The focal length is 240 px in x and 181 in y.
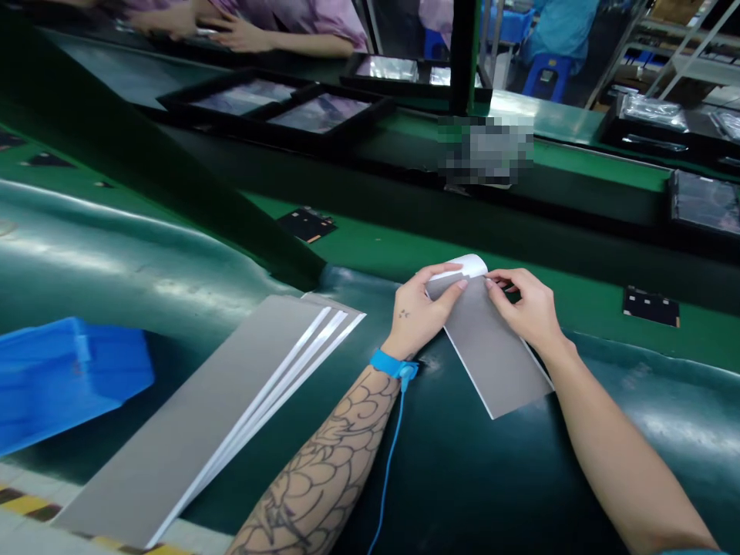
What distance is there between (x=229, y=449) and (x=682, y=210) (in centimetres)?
85.5

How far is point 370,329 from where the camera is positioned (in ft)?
1.254

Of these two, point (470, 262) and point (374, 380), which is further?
point (470, 262)

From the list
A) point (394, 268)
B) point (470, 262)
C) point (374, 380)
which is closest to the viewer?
point (374, 380)

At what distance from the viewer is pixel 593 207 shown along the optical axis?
0.371 m

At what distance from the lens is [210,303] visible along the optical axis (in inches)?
18.52

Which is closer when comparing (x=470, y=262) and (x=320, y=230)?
(x=470, y=262)

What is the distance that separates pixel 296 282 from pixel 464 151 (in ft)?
1.671

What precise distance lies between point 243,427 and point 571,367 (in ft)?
1.232

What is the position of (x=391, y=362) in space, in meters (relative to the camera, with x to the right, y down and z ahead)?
(0.023, 0.123, 0.280)

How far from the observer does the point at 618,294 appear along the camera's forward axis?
27.7 cm

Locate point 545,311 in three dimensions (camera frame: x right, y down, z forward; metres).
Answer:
(0.200, 0.057, 0.239)

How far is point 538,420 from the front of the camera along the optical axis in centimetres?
24.5

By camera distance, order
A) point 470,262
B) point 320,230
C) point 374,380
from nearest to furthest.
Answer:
point 374,380 → point 470,262 → point 320,230

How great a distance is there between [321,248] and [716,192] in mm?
841

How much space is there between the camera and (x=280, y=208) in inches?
21.62

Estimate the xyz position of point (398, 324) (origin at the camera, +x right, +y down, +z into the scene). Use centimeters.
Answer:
(3.2, 7.3, 29.6)

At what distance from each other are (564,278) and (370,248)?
335 mm

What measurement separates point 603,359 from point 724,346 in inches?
8.42

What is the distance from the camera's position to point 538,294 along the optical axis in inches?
9.58

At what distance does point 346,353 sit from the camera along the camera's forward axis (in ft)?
1.221

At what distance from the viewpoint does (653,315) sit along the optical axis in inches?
9.47
